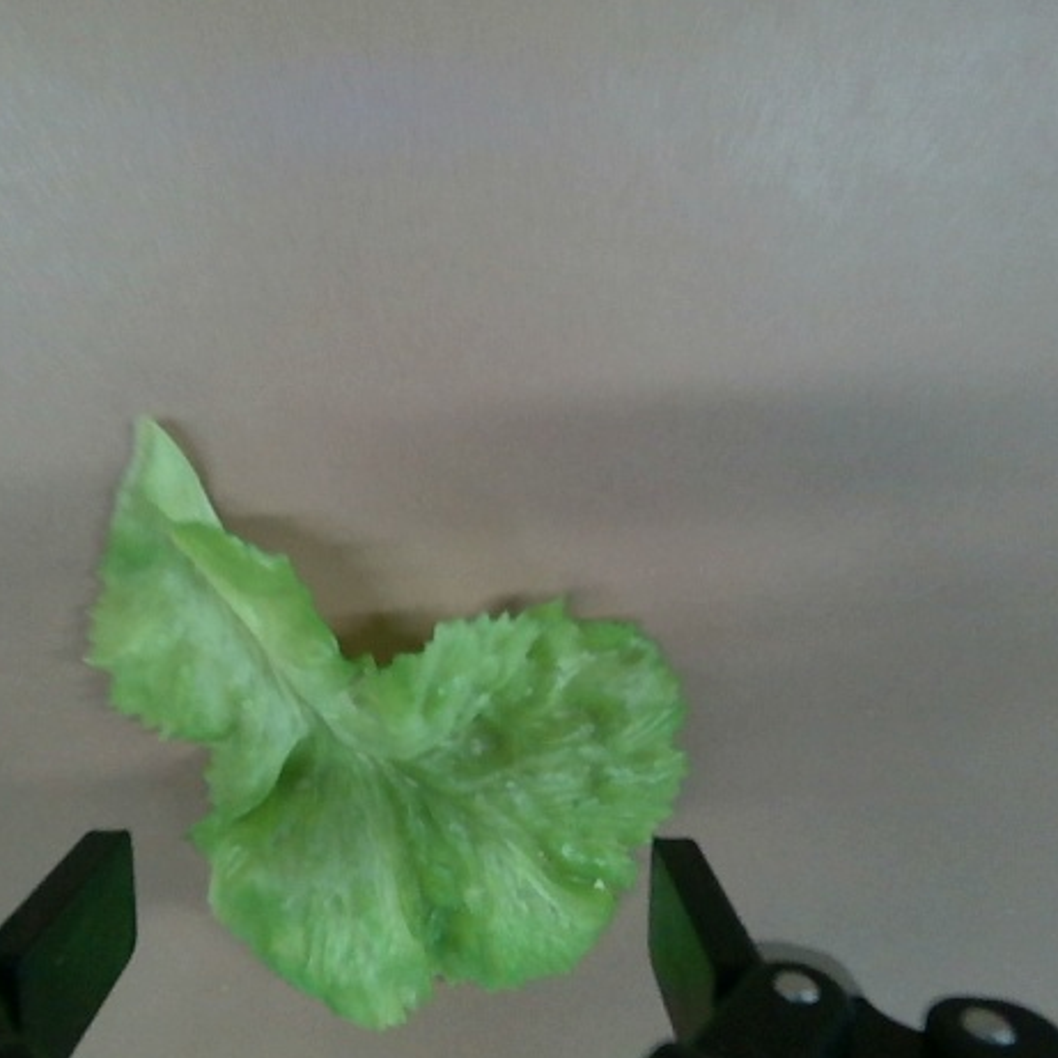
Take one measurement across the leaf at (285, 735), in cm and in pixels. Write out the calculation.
Actual span ≈ 14.7 cm
Edges: (93, 655), (631, 880)
Span in pixels = √((631 − 93)² + (880 − 655)²) = 583 px
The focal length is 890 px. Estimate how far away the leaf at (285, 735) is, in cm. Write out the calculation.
Distance from the camera = focal length × actual span ÷ span in pixels = 890 × 14.7 ÷ 583 = 22.4 cm
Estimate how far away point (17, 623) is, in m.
0.206
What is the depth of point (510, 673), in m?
0.210
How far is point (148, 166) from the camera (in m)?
0.186
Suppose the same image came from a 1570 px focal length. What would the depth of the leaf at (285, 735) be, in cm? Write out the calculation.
Distance from the camera = focal length × actual span ÷ span in pixels = 1570 × 14.7 ÷ 583 = 39.6 cm
